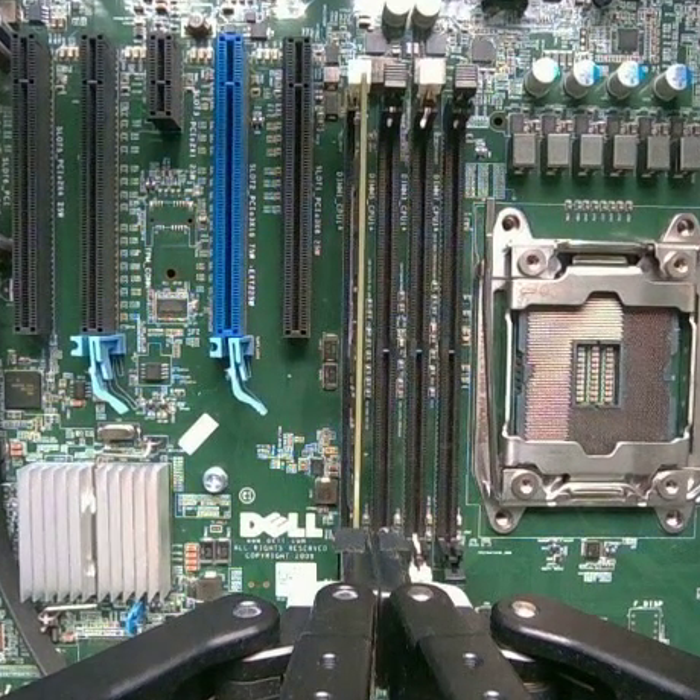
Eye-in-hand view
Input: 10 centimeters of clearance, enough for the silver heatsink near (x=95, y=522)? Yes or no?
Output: Yes.
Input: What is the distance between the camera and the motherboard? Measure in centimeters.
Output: 19 centimeters.
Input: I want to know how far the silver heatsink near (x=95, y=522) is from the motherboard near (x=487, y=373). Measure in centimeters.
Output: 13 centimeters.
